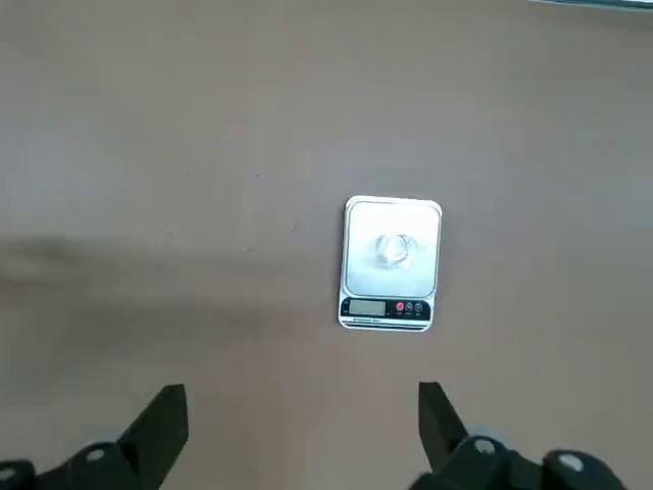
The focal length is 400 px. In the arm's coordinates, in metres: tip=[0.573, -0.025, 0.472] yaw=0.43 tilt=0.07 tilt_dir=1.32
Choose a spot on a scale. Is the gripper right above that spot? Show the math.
Scale: pixel (391, 245)
Spot straight below the gripper: (309, 264)
Gap right in the picture ≈ 0.121 m
Gap up in the picture ≈ 0.030 m
Picture right, in the arm's axes = (cos(yaw), sin(yaw)) = (cos(0.43), sin(0.43)) = (0.909, 0.417)
Picture up, in the arm's axes = (-sin(yaw), cos(yaw)) = (-0.417, 0.909)
Move = gap right × picture right + gap up × picture up = 0.121 × (0.909, 0.417) + 0.030 × (-0.417, 0.909) = (0.097, 0.078) m
Target = tip + move = (0.573, -0.025) + (0.097, 0.078) = (0.670, 0.053) m
Length of the move = √(0.097² + 0.078²) = 0.124 m
Lined up (within 0.02 m)? 0.124 ≥ 0.02, so no
